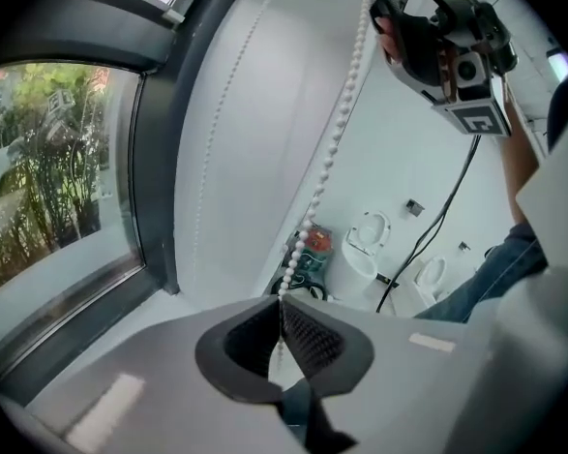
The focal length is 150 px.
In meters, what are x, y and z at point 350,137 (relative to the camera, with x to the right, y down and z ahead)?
(0.666, -0.880, 1.248)

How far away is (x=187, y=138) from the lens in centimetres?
19.9

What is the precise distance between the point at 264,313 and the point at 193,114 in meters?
0.291

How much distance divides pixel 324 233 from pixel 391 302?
4.838 feet

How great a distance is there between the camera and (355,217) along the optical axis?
58.02 inches

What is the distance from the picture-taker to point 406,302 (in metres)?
1.522

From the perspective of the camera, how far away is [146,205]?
0.253m

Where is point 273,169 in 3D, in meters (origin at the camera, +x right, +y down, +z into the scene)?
(-0.013, -0.073, 0.179)

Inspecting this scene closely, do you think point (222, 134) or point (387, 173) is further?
point (387, 173)

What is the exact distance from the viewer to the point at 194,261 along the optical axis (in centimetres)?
32.0

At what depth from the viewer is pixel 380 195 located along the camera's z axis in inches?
53.98

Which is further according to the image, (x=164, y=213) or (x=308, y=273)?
(x=308, y=273)

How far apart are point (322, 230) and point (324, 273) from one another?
47.2cm

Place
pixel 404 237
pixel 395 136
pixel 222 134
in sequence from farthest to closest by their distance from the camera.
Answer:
1. pixel 404 237
2. pixel 395 136
3. pixel 222 134

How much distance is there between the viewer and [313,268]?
144.8 centimetres

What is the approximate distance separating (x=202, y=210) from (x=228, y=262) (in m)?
0.113

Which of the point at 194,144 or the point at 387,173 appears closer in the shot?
the point at 194,144

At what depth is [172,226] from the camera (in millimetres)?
290

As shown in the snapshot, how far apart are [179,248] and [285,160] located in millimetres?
336

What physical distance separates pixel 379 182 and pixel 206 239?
5.373 ft

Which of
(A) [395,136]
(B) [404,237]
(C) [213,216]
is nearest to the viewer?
(C) [213,216]

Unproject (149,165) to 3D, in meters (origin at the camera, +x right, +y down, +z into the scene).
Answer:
(-0.256, -0.118, 0.205)

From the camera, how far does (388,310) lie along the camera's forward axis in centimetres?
153.3
